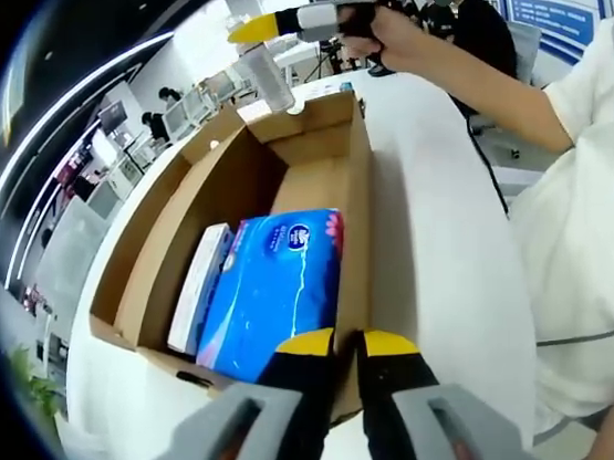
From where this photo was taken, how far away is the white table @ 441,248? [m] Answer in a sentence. That's 0.179 m.
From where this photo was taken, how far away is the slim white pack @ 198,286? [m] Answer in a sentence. That's 0.170 m.
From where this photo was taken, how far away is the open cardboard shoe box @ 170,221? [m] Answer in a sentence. That's 0.222 m.
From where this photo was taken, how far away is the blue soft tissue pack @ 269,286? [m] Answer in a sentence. That's 0.150 m.
